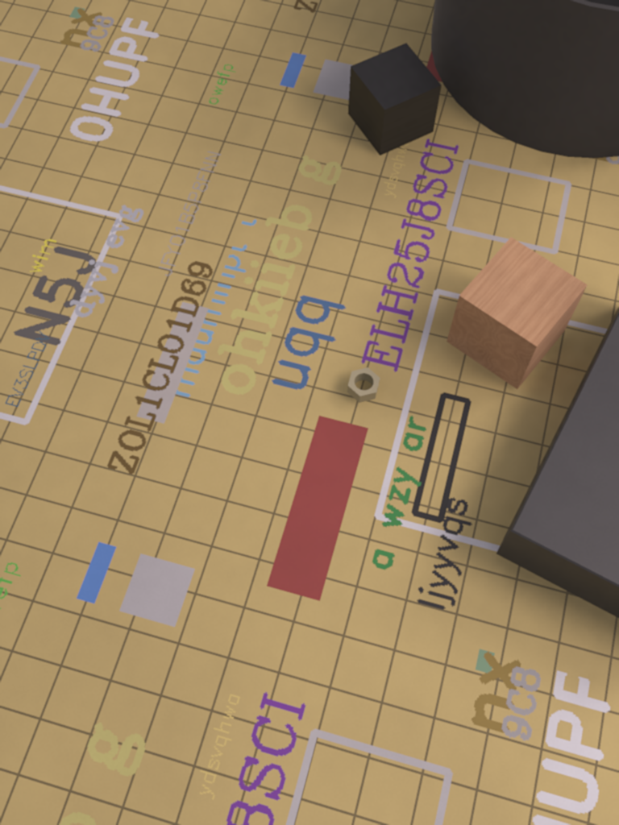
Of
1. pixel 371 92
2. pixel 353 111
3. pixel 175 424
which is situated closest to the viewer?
pixel 175 424

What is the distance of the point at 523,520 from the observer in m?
0.442

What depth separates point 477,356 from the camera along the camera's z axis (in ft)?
1.700

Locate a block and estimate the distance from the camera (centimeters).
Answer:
[514, 312], 48.1 centimeters

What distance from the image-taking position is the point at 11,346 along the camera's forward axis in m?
0.527

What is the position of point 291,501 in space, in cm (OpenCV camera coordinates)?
(-1.0, 4.7, 48.7)

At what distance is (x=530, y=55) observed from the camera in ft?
1.736

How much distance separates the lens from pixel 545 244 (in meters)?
0.558

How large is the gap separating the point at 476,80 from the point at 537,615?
32.9 cm

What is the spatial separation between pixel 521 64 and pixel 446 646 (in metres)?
0.335

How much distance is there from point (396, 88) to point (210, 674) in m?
0.357

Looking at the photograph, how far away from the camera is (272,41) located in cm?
63.0

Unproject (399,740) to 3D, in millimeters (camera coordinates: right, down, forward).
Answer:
(43, 155, 435)

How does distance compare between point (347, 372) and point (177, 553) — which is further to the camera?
point (347, 372)

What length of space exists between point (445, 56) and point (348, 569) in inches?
13.45

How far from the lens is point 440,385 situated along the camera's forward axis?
0.517m

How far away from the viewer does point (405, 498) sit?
488 mm
